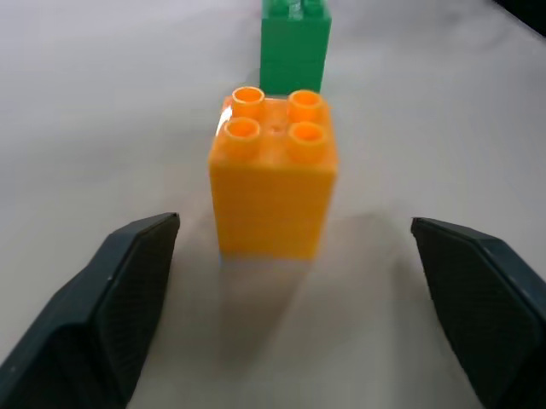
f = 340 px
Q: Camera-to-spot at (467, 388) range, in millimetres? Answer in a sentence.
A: The spot at (467, 388) has a depth from the camera of 78 millimetres.
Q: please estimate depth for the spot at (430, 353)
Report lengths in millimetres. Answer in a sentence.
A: Relative to the camera, the spot at (430, 353) sits at a depth of 85 millimetres.
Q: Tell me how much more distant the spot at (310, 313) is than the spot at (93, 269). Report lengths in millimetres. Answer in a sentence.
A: The range offset of the spot at (310, 313) beyond the spot at (93, 269) is 31 millimetres.
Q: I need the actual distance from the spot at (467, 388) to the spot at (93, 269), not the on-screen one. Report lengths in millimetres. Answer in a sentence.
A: As the crow flies, the spot at (467, 388) to the spot at (93, 269) is 86 millimetres.
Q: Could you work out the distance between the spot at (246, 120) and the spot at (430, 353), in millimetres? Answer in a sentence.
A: In the real scene, the spot at (246, 120) and the spot at (430, 353) are separated by 74 millimetres, point to point.
